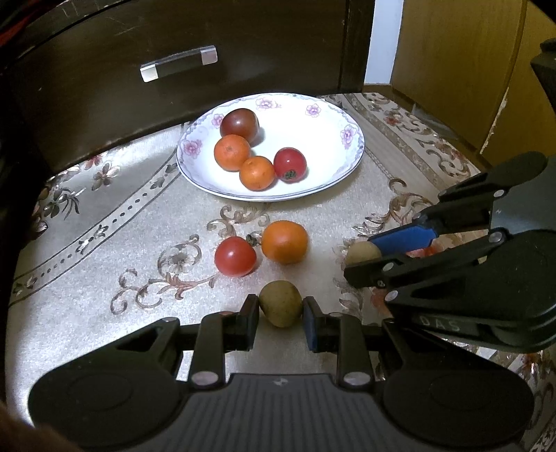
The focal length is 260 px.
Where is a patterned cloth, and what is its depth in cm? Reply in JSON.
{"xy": [124, 239], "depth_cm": 20.5}
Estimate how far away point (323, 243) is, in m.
0.20
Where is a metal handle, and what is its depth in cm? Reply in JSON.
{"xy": [191, 58], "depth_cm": 22.5}
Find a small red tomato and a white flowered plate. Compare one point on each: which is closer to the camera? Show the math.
Small red tomato: pixel (234, 256), depth ≈ 17.2 cm
White flowered plate: pixel (309, 124), depth ≈ 27.3 cm
Depths: 17.2 < 27.3
Closer to the camera: small red tomato
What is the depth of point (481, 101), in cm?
47.0
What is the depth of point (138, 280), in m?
0.18
